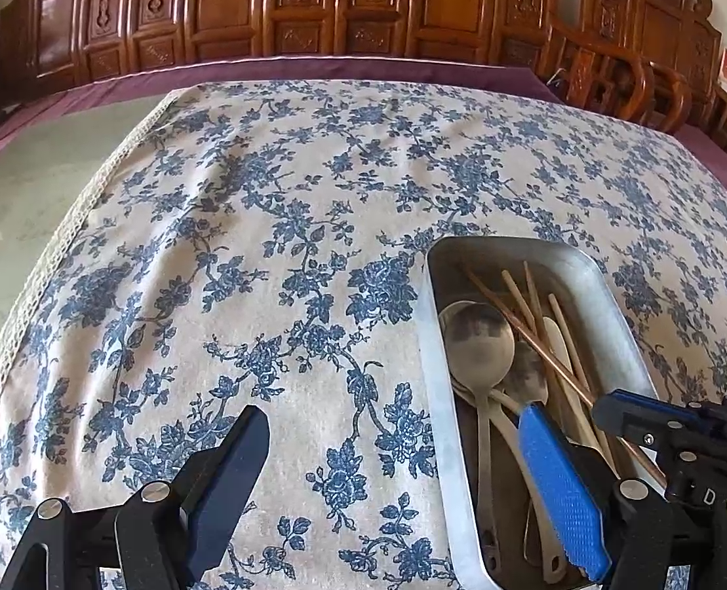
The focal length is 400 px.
Assess if the point at 115,379 is at a larger distance from the camera than the point at 392,223. Answer: no
Give me the direct distance from the point at 467,143 to the point at 501,209. Roughly is fine. Answer: about 6in
Quick one: depth of the point at 231,287? Roughly is fine. Answer: about 11in
